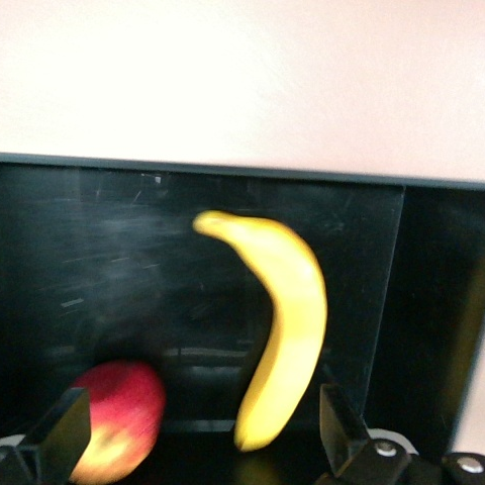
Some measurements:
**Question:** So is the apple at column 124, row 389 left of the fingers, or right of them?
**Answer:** left

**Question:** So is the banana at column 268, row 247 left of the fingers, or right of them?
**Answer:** right

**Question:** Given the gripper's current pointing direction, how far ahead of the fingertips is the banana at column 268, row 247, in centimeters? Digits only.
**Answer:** 9.9

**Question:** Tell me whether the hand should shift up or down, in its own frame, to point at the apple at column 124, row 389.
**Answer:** down

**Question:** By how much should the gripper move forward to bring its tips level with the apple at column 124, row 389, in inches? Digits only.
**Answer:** 3.9

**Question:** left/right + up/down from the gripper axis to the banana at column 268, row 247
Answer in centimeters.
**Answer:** right: 3.4 / up: 5.4

